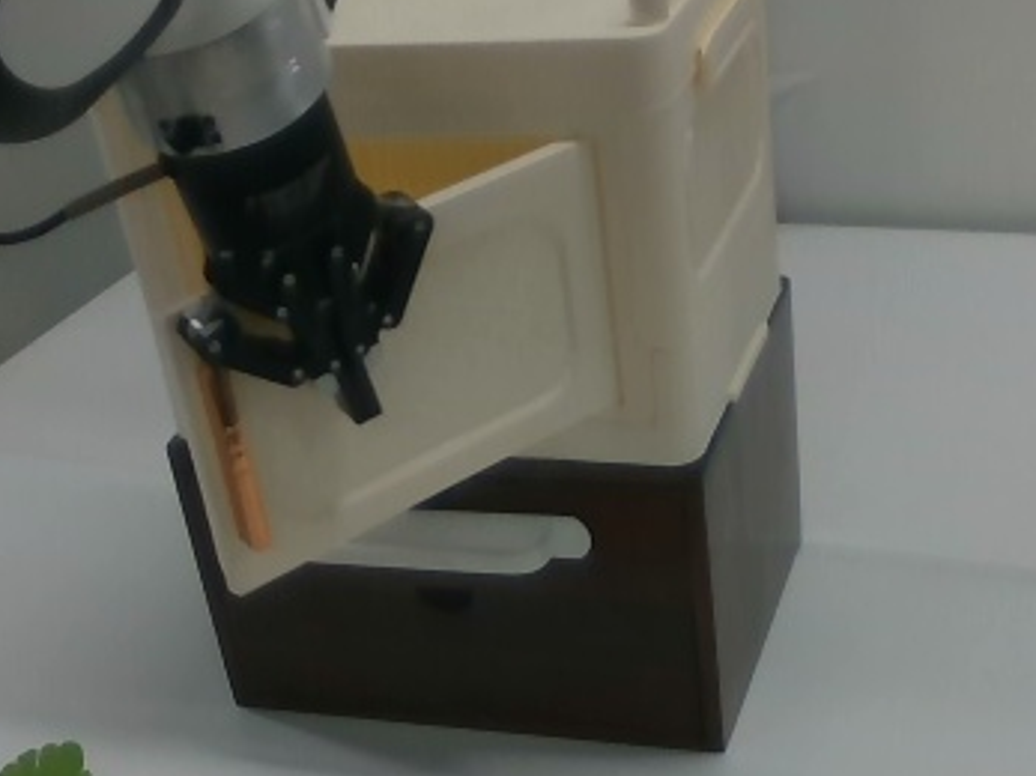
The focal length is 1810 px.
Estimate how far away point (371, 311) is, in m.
0.854
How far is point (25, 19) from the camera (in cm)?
61.3
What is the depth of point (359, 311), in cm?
83.6
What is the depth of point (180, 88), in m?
0.707
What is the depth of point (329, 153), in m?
0.764
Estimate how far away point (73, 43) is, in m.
0.629
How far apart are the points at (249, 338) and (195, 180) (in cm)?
9.7
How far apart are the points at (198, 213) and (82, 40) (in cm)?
14.5
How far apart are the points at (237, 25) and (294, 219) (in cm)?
9.1
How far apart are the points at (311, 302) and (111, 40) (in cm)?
19.7
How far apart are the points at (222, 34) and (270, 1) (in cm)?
2.4
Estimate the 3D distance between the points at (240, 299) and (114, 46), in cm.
17.6
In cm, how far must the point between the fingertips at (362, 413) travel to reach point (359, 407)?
1.7
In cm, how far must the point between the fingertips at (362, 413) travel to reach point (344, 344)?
4.8
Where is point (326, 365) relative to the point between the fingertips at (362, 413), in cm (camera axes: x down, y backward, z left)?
-1.8, 4.3, 1.3
